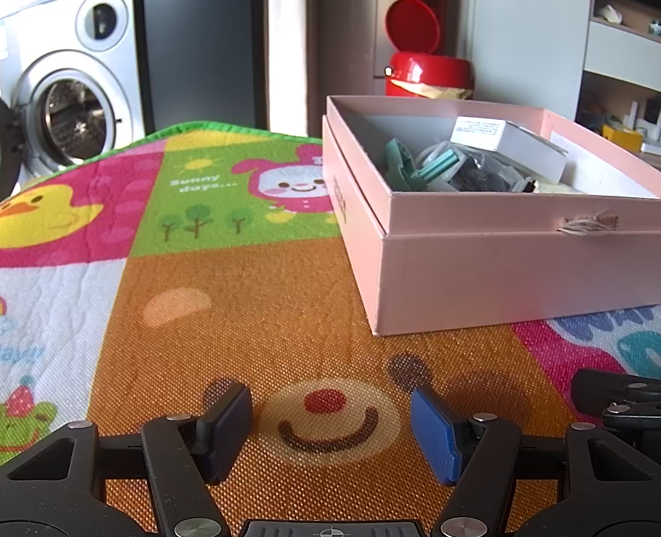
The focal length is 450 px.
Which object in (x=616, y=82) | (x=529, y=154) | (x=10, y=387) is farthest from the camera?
(x=616, y=82)

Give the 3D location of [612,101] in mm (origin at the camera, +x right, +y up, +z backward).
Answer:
(1253, 760, -1630)

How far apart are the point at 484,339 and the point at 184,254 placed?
0.175 metres

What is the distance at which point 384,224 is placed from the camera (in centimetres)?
17.8

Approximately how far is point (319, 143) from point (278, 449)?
0.332 meters

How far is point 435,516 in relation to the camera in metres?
0.125

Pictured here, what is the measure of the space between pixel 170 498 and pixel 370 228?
14.4 centimetres

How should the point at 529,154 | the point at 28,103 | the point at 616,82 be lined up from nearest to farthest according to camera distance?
the point at 529,154 < the point at 28,103 < the point at 616,82

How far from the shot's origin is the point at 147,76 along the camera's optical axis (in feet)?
3.697

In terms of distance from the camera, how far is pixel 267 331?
203 mm

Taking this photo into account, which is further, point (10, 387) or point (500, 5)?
point (500, 5)

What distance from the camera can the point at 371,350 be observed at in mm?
193

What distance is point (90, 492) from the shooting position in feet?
0.210

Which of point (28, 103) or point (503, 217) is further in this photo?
point (28, 103)

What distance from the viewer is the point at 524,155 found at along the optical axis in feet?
0.970

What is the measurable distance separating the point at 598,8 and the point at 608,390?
1.759 metres

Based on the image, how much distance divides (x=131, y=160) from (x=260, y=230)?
205 millimetres

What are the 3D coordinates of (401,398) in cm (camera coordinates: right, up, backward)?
(2.8, -5.0, -17.0)

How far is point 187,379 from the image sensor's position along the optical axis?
17.5 centimetres

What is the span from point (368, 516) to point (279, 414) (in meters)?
0.053

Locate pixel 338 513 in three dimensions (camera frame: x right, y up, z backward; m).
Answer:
(0.002, -0.077, -0.127)

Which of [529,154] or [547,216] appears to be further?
[529,154]

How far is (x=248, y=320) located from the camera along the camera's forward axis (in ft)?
0.688
